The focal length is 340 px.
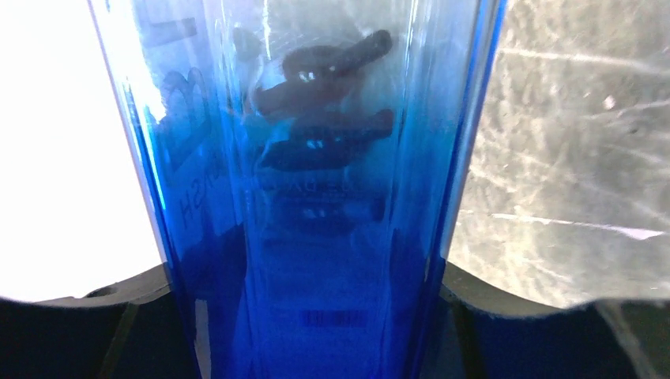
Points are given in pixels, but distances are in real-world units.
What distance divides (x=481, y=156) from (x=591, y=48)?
0.361 ft

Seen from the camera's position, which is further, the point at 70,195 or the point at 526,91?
the point at 70,195

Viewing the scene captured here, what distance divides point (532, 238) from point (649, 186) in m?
0.08

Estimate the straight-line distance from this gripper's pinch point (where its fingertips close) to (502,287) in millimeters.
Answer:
220

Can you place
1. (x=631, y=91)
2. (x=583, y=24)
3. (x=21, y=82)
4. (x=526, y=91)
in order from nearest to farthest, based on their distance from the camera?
(x=631, y=91), (x=583, y=24), (x=526, y=91), (x=21, y=82)

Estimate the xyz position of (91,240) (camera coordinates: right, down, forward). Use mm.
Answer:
(-392, 79, 545)

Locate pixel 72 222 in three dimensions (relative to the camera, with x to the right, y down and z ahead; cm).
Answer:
(-41.1, 4.8, 53.0)

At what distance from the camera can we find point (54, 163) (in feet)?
1.69

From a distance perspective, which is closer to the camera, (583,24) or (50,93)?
(583,24)

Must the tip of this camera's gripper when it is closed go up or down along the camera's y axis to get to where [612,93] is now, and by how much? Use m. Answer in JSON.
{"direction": "up", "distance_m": 0.084}

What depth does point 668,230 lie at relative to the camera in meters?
0.21

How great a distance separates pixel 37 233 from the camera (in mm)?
508

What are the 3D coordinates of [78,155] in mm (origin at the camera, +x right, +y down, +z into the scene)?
(-400, -56, 528)

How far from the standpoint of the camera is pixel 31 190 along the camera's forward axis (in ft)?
1.64

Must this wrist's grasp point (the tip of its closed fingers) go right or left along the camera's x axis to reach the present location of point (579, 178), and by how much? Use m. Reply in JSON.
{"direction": "right", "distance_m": 0.183}

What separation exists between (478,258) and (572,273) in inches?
3.04

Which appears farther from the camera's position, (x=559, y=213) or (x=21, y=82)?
(x=21, y=82)

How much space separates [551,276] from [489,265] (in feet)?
0.17

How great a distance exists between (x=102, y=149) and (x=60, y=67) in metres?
0.13

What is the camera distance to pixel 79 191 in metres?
0.53

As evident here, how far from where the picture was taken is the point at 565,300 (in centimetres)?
25.3

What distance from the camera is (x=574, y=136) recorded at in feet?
0.81

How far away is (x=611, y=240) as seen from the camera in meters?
0.23

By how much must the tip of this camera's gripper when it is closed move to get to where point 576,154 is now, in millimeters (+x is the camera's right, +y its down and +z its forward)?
(182, -45, 96)

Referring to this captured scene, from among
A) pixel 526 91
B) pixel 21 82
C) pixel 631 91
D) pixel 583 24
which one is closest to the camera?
pixel 631 91

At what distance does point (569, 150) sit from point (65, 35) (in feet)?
2.08

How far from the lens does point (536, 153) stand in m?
0.27
